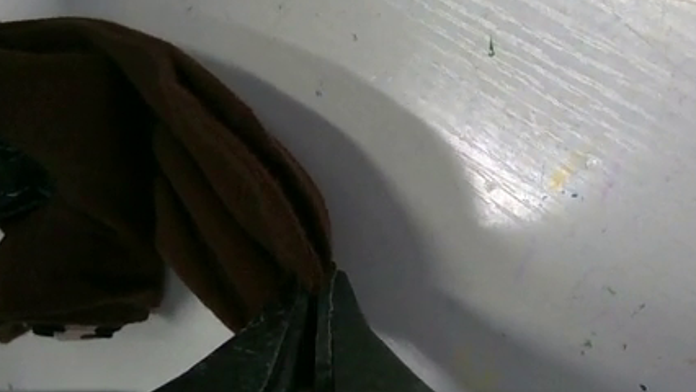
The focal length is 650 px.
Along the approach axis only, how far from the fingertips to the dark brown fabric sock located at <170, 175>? About 0.037m.
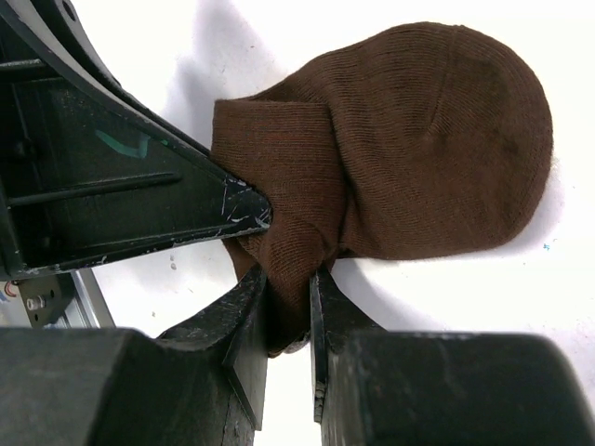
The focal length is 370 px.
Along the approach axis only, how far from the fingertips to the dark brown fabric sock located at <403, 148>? About 0.018m.
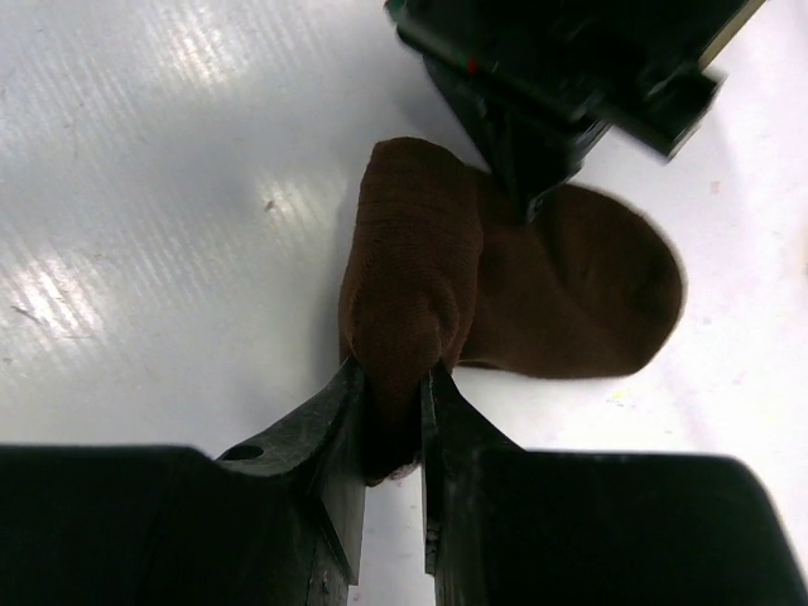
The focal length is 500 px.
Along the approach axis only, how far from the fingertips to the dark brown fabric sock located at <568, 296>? About 0.043m.
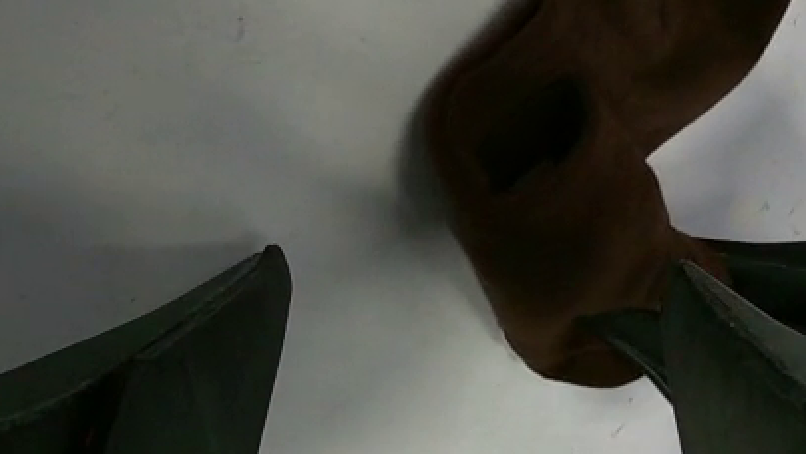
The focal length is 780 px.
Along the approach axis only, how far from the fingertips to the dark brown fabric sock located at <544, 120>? About 0.045m.
